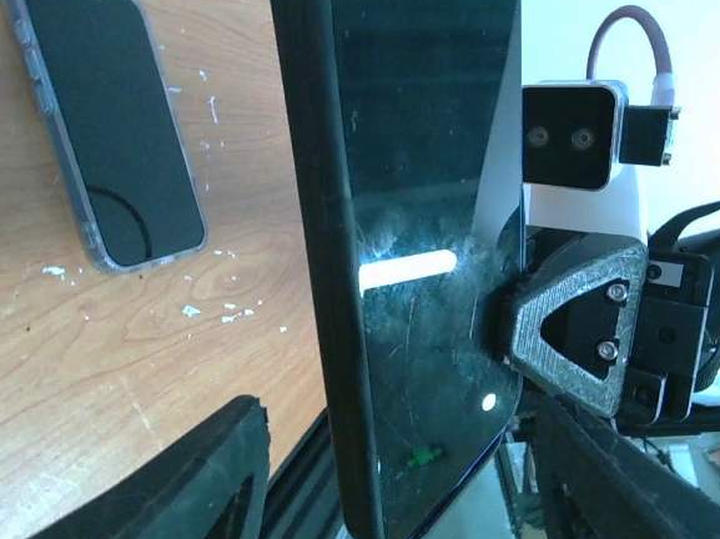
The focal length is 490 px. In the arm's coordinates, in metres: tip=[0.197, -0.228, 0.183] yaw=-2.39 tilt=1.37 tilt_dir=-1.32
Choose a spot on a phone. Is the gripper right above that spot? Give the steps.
Phone: at (81, 31)
Going straight down, the gripper lands at: (379, 427)
Gap right in the image: about -0.026 m
Gap up in the image: about 0.198 m
Image right, in the arm's axes = (cos(yaw), sin(yaw)) = (cos(-2.39), sin(-2.39)) = (-0.731, -0.683)
Image up, in the arm's axes = (-sin(yaw), cos(yaw)) = (0.683, -0.731)
Move = gap right * image right + gap up * image up = -0.026 * (-0.731, -0.683) + 0.198 * (0.683, -0.731) = (0.154, -0.127) m
Target = tip + move = (0.197, -0.228) + (0.154, -0.127) = (0.351, -0.355) m
Distance to move = sqrt(0.154^2 + (-0.127)^2) = 0.200 m
Lined up (within 0.02 m)? 0.200 >= 0.02, so no
